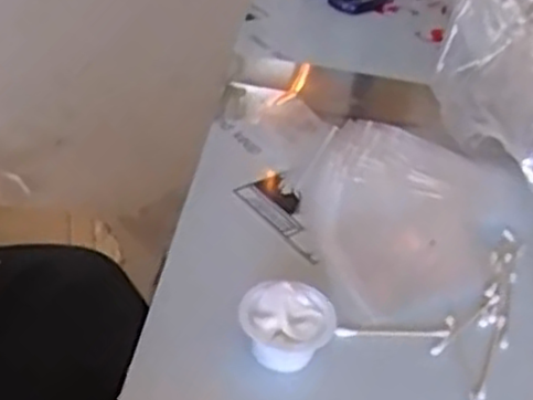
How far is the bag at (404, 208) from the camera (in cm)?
59.9
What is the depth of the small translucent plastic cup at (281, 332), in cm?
49.1
